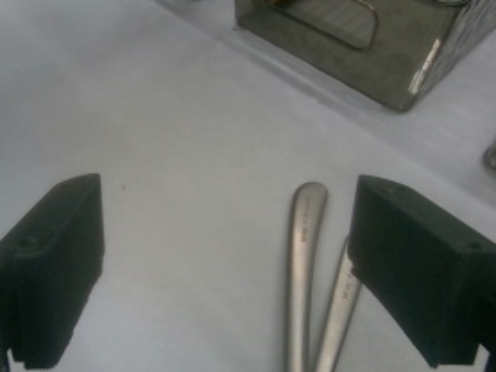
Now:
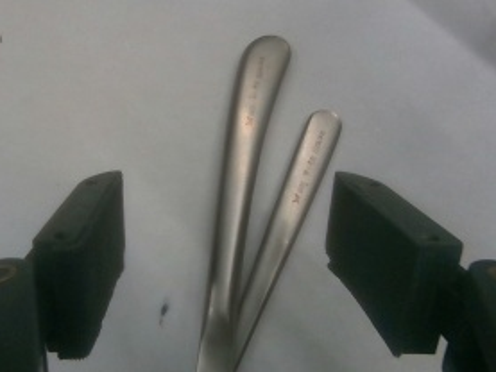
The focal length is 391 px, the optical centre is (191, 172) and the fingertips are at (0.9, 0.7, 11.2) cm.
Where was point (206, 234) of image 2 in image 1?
[278, 323]
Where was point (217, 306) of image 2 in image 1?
out of view
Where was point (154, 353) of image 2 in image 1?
out of view
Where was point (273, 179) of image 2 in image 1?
[325, 281]
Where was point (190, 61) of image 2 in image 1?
[256, 199]
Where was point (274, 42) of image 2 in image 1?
[316, 185]
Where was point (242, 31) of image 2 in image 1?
[292, 179]
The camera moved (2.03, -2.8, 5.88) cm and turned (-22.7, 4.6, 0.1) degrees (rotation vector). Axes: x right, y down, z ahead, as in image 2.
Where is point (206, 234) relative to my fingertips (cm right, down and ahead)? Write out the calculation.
Match in image 1: (278, 323)
Lens distortion: small
Without the rotation = (278, 323) rotated by (22.7, -4.6, -0.1) degrees = (241, 160)
Shift in y = 160 - 234 = -74 px
Pixels from centre = 160 - 172 = -12 px
Depth = (focal length * move down - pixels from centre * move ahead) / shift = (391 * (-2.8) - (-12) * 5.88) / (-74) = (-1094.8 - (-70.56)) / (-74) = -1024.24 / (-74) = 13.8 cm
Right of the camera = (x - centre x) * depth / focal length = (206 - 191) * 13.8 / 391 = 0.5 cm
Down from the camera = (y - centre y) * depth / focal length = (234 - 172) * 13.8 / 391 = 2.2 cm
From the fingertips = (right, down, depth) - fingertips = (0.5, 2.2, 13.8) - (0.9, 0.7, 11.2) = (-0.4, 1.5, 2.6) cm
If I closed now, would that point be between the fingertips? no
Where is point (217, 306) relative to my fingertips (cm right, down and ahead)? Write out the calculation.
Match in image 1: out of view, so can't triangulate
Depth ≈ 13.7 cm
Right of the camera = (x - centre x) * depth / focal length = (217 - 191) * 13.7 / 391 = 0.9 cm
Down from the camera = (y - centre y) * depth / focal length = (306 - 172) * 13.7 / 391 = 4.7 cm
From the fingertips = (right, down, depth) - fingertips = (0.9, 4.7, 13.7) - (0.9, 0.7, 11.2) = (0.0, 4.0, 2.5) cm
If I closed now, would that point be between the fingertips? no
